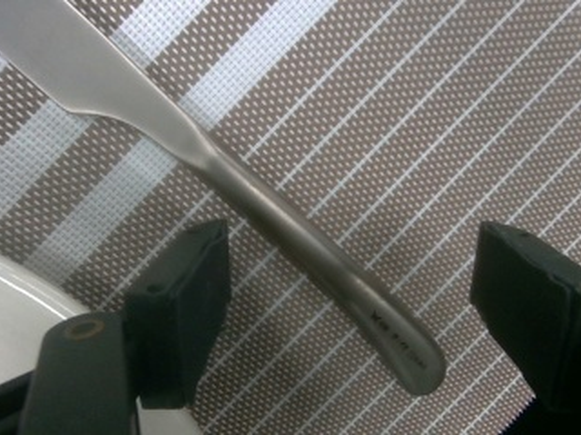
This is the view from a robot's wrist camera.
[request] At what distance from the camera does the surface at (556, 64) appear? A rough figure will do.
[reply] approximately 13 centimeters
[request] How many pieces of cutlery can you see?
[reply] Just one.
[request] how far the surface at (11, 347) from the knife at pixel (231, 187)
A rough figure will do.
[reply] approximately 7 centimeters
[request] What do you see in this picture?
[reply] My dark gripper fingers are on either side of the handle of a metal knife, which lies on a woven brown mat with white stripes, and part of a smooth pale object shows in the lower left corner.
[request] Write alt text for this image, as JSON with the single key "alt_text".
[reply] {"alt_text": "A metal knife lying diagonally on a brown and white striped woven mat, with dark gripper fingers on either side of its handle."}
